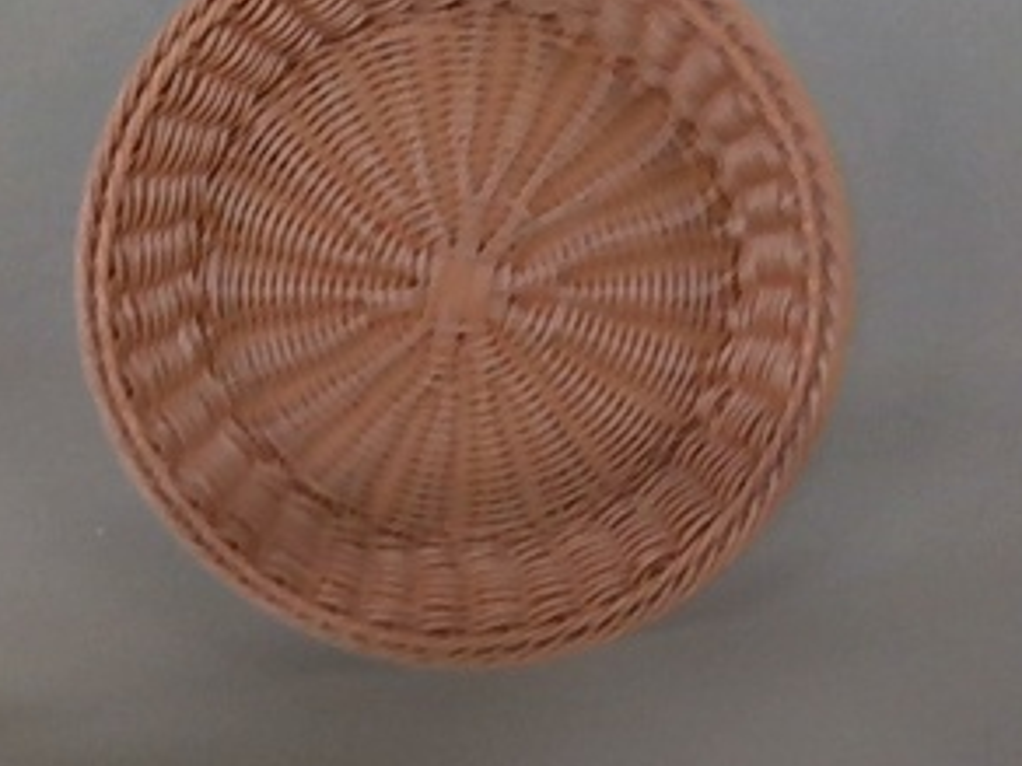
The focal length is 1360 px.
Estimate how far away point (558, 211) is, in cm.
54.3
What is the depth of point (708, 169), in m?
0.54
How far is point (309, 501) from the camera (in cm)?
57.7
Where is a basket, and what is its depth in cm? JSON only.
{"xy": [467, 267], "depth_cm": 55.0}
